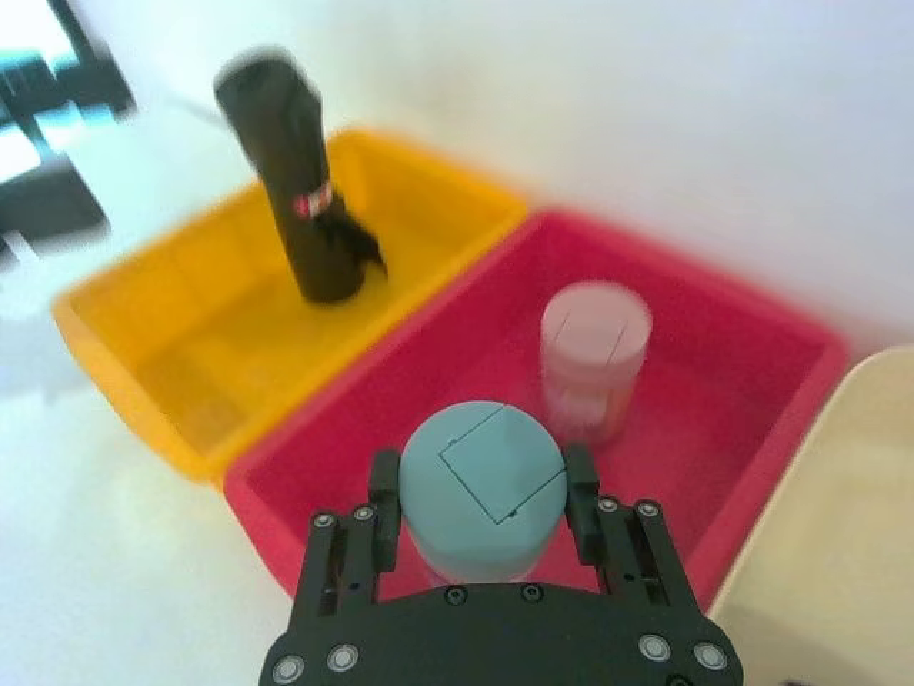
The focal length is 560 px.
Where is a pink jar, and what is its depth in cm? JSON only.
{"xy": [594, 320], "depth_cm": 26.1}
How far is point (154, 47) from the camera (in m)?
0.599
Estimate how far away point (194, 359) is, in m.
0.378
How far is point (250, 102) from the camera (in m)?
0.276
